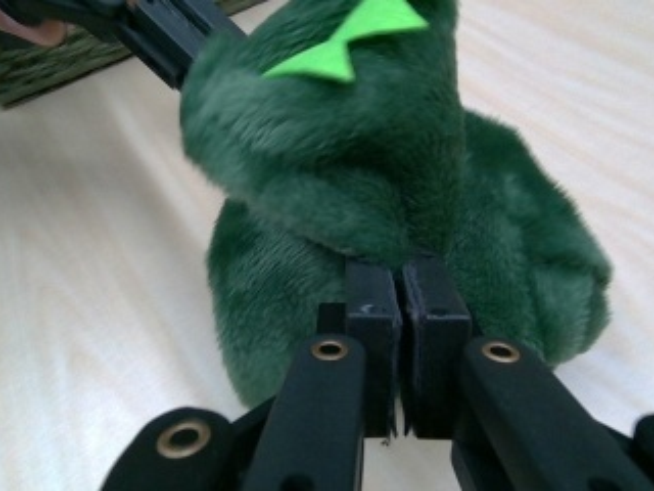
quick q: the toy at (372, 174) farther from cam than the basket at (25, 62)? No
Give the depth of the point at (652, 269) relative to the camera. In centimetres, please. 18.2 cm from the camera.
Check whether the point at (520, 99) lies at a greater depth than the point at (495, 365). Yes
